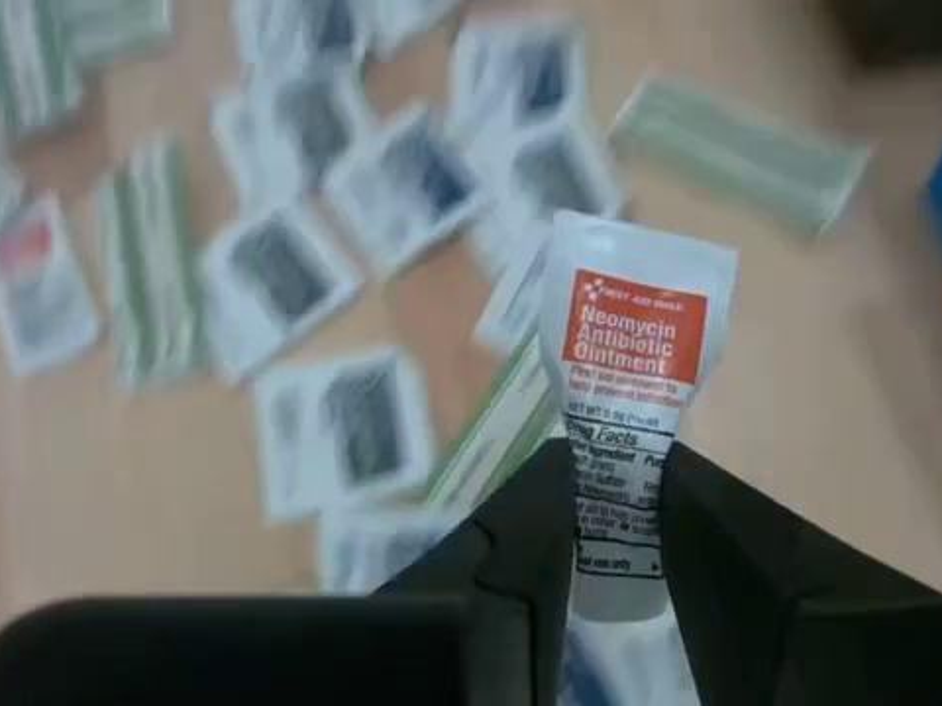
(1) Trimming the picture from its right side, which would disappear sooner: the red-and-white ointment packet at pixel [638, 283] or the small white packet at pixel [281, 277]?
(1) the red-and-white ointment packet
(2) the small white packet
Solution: (1) the red-and-white ointment packet
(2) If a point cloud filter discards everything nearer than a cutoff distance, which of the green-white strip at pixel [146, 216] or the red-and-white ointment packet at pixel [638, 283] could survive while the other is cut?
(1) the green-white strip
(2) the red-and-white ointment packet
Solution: (1) the green-white strip
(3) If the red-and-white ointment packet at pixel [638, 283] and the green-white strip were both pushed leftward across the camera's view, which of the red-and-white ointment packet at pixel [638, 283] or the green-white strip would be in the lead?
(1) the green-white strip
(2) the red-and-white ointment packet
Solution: (1) the green-white strip
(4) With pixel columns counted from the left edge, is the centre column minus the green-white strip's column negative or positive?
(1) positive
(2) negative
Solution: (1) positive
